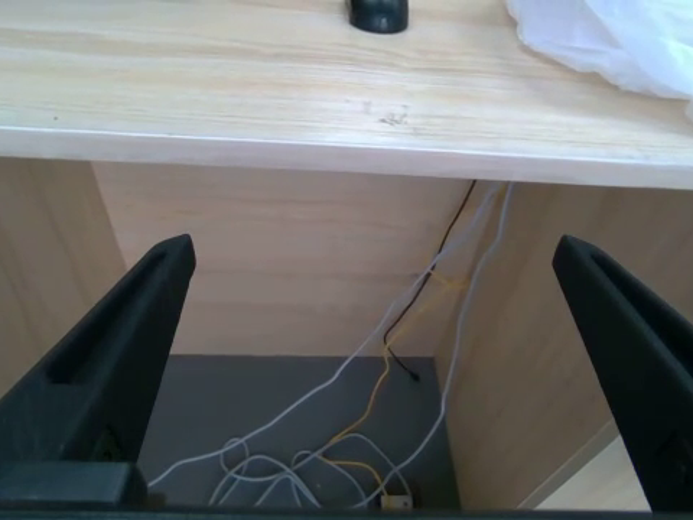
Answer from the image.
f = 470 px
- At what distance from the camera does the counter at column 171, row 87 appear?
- about 30.1 centimetres
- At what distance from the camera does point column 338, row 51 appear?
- about 36.2 centimetres
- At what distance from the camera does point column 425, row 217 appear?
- about 91.4 centimetres
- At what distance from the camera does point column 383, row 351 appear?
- about 121.9 centimetres
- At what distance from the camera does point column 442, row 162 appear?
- about 29.2 centimetres
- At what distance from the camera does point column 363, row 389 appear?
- about 116.9 centimetres
